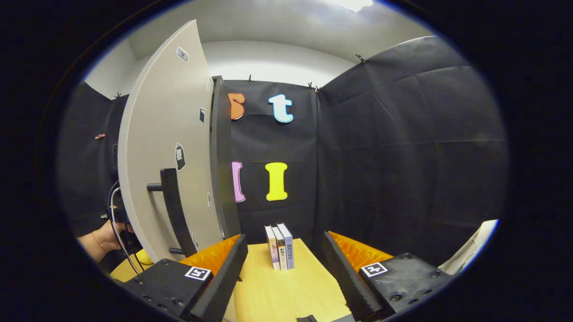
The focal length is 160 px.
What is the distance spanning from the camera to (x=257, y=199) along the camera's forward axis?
101.7 cm

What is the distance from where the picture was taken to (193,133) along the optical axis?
0.278 meters

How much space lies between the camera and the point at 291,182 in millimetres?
1105

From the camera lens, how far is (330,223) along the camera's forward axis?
0.971 meters

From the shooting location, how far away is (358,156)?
2.582 ft

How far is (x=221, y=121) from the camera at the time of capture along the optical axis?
50.0 cm

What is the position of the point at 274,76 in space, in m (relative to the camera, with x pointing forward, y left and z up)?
(1.129, 0.097, 0.835)

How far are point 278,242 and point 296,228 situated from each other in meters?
0.602

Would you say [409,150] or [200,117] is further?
[409,150]

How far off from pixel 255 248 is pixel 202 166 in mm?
757

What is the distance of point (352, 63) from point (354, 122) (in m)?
1.521

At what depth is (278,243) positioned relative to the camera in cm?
55.0

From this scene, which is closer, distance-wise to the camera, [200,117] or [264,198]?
[200,117]

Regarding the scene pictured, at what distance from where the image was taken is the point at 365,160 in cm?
73.7

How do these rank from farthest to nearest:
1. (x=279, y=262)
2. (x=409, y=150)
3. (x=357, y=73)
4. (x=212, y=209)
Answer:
(x=357, y=73) > (x=279, y=262) > (x=409, y=150) > (x=212, y=209)

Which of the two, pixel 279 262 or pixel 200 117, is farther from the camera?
pixel 279 262

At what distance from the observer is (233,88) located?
967 millimetres

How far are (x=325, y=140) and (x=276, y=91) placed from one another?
1.926 feet

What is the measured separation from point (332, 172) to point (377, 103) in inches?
23.33

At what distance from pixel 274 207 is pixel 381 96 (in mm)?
1053

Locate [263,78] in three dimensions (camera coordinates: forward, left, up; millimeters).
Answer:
(1093, 189, 797)

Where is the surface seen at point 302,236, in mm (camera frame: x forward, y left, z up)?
(1106, -134, -709)

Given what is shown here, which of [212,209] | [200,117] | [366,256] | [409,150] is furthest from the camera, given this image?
[409,150]
